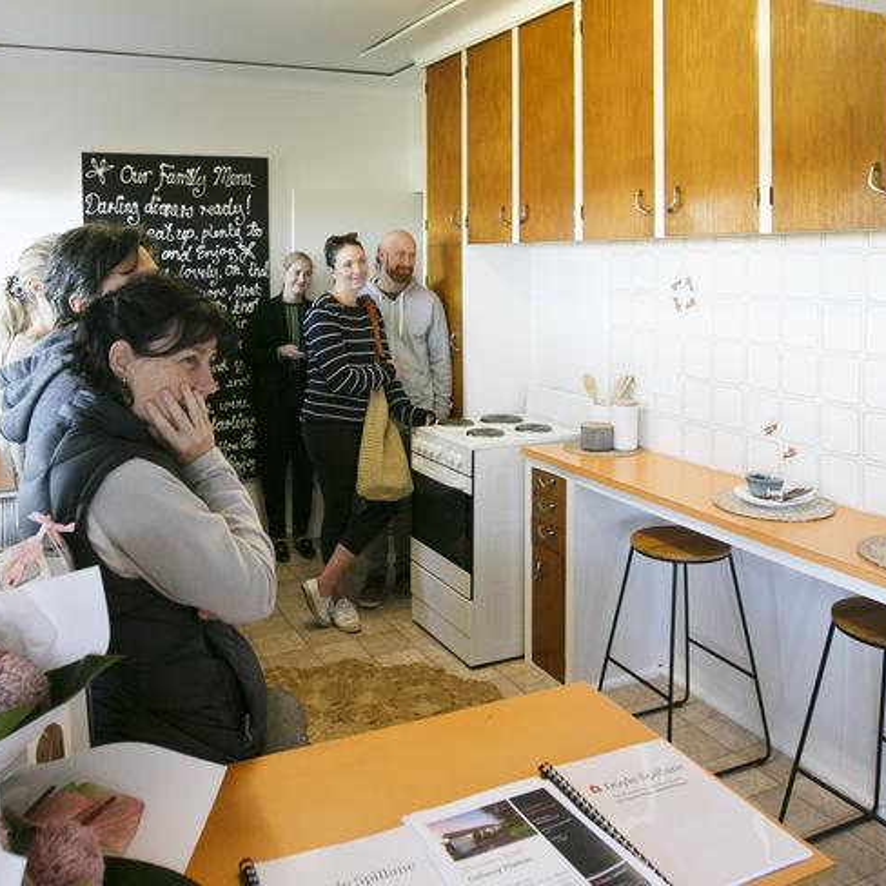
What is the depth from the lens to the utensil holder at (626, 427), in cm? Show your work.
Edges: (626, 402), (625, 451)
True size parallel to the image plane ≈ 17.9 cm
Size in the image = √((626 - 625)² + (451 - 402)²) = 49 px
Focal length ≈ 920 px
Depth = focal length · true size / size in the image = 920 · 17.9 / 49 = 336.1 cm
